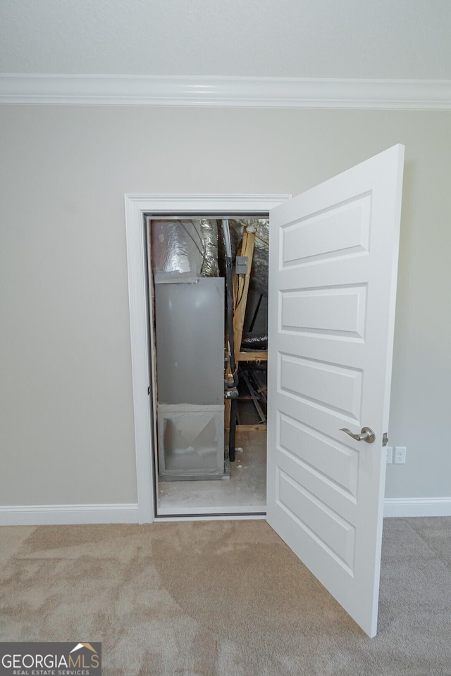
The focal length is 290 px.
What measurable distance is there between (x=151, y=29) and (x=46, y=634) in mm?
2605

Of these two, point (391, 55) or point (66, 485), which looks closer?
point (391, 55)

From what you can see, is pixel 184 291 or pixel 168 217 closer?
pixel 168 217

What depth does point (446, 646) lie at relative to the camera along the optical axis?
118 cm

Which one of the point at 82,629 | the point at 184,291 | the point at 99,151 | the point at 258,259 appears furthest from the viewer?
the point at 258,259

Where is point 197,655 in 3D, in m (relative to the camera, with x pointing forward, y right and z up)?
(1.15, -0.11, -1.24)

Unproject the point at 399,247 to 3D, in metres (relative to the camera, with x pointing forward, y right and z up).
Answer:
(1.73, 1.03, 0.53)

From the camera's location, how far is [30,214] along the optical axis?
1658 mm

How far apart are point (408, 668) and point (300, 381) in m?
1.14

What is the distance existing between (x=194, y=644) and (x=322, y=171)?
2.34 m

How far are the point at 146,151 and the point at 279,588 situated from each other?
238cm

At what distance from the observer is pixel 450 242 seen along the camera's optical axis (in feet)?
5.65

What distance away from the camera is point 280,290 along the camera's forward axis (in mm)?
1623

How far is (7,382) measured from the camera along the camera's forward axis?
1763 millimetres

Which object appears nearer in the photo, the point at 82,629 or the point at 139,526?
the point at 82,629

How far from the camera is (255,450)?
3027 millimetres

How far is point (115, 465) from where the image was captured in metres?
1.83

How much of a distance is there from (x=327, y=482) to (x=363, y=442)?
1.09 feet

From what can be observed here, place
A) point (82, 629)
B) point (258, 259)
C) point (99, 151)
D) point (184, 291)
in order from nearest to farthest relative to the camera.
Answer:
point (82, 629) < point (99, 151) < point (184, 291) < point (258, 259)

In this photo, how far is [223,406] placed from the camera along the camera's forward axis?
2.52 meters

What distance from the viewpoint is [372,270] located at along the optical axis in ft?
3.59

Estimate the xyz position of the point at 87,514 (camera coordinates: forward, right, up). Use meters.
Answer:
(1.85, -0.87, -1.12)

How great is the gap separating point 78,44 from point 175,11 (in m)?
0.50
